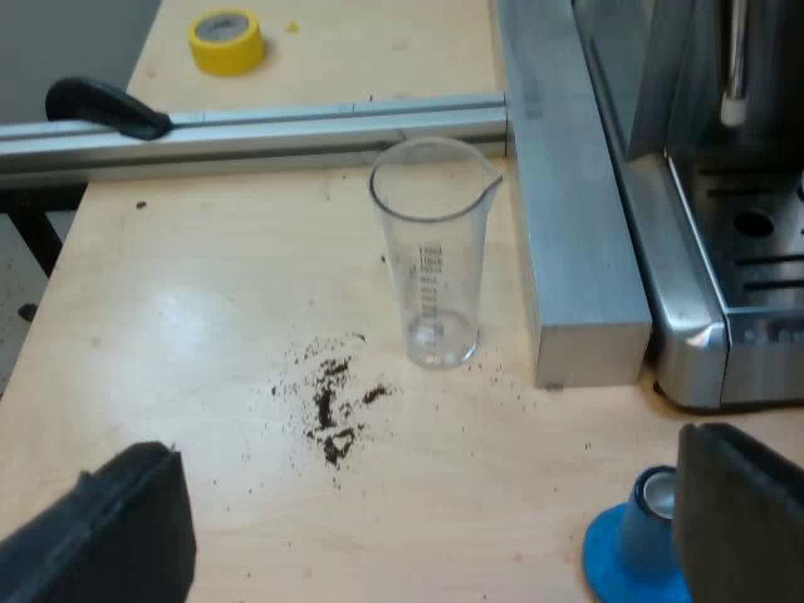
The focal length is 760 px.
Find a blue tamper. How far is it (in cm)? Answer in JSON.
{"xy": [632, 548], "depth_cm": 29.3}
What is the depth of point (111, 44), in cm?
94.8
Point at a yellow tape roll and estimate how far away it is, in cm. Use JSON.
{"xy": [228, 40], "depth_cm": 58.0}
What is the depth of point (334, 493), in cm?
36.3
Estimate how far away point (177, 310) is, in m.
0.444
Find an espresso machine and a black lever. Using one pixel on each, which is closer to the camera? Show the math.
Espresso machine: at (722, 201), depth: about 39.0 cm
Black lever: at (107, 107), depth: about 49.8 cm
Compare the depths: 39.0 < 49.8
Closer: espresso machine
